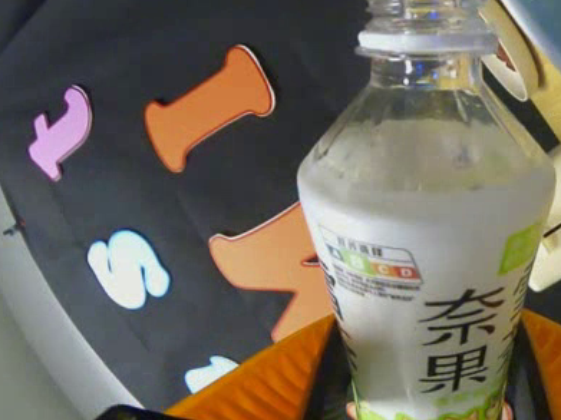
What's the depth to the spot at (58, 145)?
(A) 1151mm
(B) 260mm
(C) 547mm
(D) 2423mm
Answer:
(A)
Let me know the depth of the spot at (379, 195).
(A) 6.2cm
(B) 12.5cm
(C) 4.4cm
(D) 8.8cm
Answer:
(D)
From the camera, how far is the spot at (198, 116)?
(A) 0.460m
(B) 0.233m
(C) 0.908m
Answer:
(C)
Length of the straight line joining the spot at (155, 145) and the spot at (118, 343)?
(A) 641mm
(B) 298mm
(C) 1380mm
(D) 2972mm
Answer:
(A)
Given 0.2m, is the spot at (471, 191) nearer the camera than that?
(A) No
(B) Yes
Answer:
(B)
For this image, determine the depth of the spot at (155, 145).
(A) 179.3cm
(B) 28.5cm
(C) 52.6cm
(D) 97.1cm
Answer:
(D)
